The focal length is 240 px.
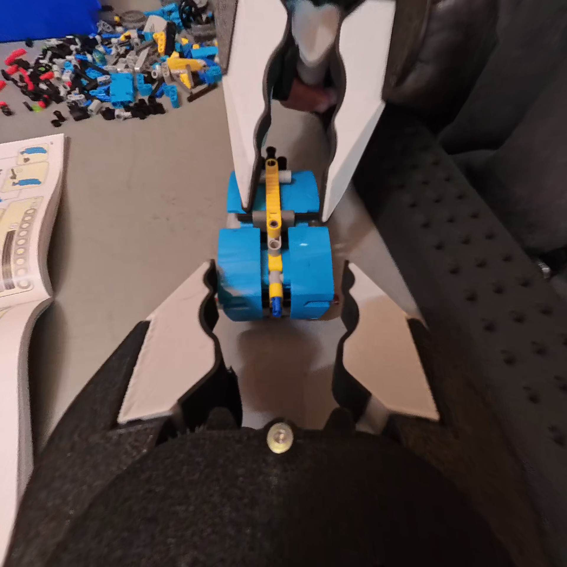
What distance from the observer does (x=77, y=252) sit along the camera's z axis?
0.190 m

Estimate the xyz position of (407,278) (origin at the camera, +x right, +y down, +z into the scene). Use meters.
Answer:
(0.098, -0.004, 0.188)

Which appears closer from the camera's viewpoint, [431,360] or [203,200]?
[431,360]

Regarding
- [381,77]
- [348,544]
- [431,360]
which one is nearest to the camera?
[348,544]

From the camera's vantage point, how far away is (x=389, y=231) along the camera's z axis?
0.661 ft

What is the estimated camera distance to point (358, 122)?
119 mm

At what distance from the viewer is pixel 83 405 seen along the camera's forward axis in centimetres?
6.1

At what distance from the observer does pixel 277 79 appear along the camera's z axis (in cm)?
13.6

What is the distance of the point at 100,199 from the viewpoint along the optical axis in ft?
0.700

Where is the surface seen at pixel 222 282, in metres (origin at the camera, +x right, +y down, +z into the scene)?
(-0.033, 0.000, 0.129)

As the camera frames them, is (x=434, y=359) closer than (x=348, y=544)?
No

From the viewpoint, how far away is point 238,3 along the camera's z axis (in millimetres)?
111

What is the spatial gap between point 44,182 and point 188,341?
24.9 cm

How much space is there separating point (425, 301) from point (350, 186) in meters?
0.129

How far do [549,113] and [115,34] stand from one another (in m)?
0.489

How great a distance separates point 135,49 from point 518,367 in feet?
1.670

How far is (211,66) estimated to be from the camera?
0.303 meters
